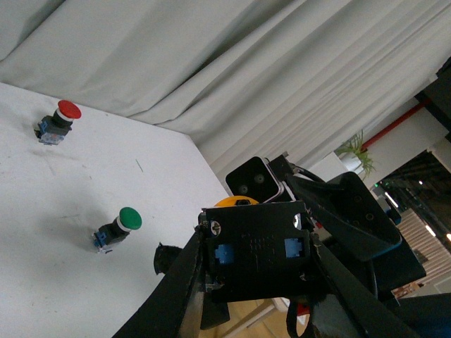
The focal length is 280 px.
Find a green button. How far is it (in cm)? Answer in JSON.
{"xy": [130, 218], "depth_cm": 41.0}
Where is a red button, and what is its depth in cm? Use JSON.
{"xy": [68, 108], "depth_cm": 45.0}
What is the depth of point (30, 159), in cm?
42.6
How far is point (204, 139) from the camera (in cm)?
104.4
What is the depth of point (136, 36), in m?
0.52
